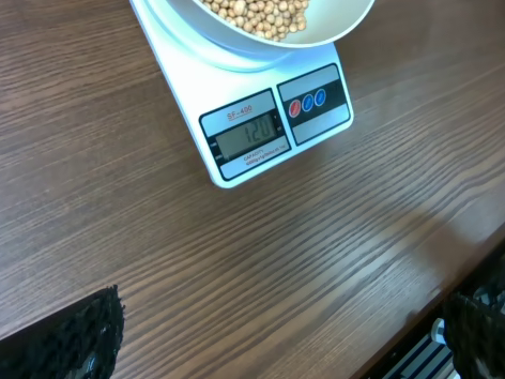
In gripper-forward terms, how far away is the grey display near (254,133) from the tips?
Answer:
202 millimetres along the approach axis.
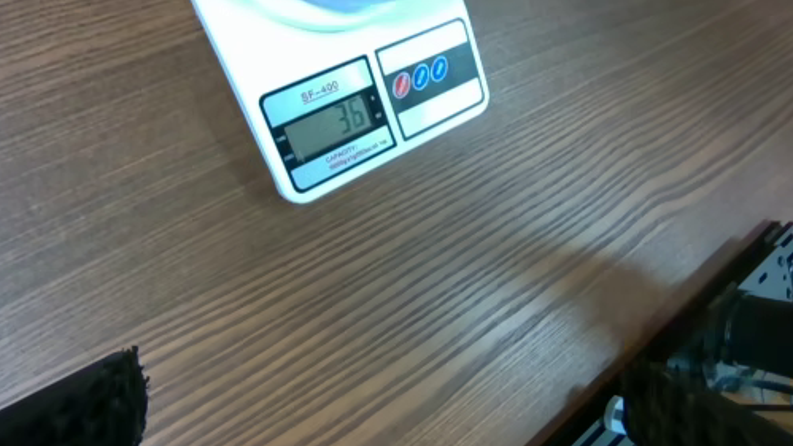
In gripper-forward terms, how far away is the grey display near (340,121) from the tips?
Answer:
202 millimetres along the approach axis.
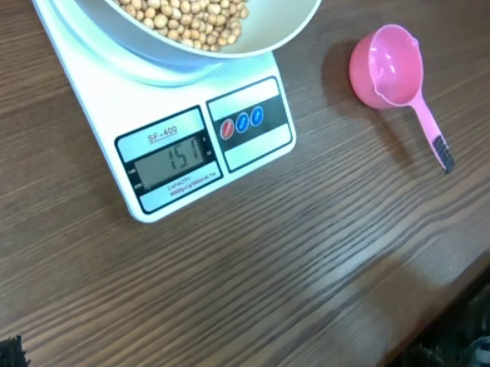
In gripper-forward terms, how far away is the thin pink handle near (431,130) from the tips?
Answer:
322 millimetres along the approach axis.
